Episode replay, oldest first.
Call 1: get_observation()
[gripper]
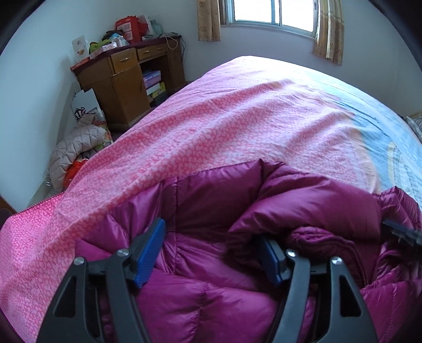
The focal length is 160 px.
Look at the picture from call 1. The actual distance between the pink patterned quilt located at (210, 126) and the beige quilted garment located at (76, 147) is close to 47.8 inches.
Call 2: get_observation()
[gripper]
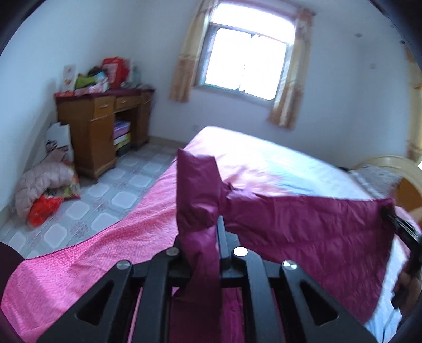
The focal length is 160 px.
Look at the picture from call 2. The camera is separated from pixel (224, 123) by 75.8 inches.
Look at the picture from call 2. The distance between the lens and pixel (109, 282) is 2.0 inches.
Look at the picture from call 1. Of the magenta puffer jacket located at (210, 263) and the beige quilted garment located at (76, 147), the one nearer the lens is the magenta puffer jacket.
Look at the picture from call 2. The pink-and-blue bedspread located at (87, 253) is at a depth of 8.5 inches.
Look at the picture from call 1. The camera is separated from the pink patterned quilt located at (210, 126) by 7.0 inches.
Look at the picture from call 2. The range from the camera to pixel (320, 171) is 35.4 inches.
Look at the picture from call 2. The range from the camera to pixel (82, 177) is 45.9 inches.
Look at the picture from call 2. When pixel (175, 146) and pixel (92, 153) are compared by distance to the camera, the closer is pixel (92, 153).
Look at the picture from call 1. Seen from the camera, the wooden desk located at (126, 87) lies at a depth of 39.4 inches.
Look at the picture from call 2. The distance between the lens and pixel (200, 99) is 71.1 inches.
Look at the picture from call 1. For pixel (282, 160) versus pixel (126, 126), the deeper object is pixel (126, 126).
